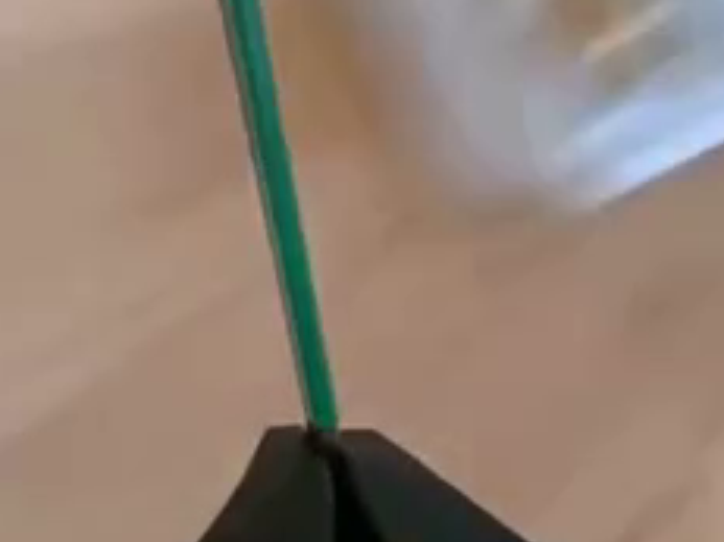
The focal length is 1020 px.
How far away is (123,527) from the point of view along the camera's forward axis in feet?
0.666

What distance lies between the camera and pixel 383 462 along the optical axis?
3.77 inches

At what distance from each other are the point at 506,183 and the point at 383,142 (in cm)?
4.4

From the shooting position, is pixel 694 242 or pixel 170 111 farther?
pixel 694 242

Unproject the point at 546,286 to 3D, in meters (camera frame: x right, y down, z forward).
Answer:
(0.053, 0.005, 0.306)

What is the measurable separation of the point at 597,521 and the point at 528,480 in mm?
30

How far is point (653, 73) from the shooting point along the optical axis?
0.344 metres

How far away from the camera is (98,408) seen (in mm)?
205

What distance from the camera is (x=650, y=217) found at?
0.348 meters

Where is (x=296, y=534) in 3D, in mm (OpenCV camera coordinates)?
(-5, 21, 79)

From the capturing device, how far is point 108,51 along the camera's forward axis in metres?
0.226

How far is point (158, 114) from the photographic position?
23.1 cm

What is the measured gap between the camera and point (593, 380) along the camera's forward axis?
31.0 cm

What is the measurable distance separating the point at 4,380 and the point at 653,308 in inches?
8.55

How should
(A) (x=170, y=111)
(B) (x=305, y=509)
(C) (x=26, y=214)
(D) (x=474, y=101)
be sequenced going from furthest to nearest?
(D) (x=474, y=101) → (A) (x=170, y=111) → (C) (x=26, y=214) → (B) (x=305, y=509)

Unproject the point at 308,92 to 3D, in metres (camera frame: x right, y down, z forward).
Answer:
(-0.014, -0.046, 0.262)

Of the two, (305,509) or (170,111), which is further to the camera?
(170,111)

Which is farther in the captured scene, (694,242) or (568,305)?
(694,242)

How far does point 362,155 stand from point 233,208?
47mm

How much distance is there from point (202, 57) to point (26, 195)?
6.0 cm

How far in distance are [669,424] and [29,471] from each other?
210 millimetres

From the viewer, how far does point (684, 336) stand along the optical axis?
1.135 feet

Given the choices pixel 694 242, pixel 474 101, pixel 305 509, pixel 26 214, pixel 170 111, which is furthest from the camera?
pixel 694 242
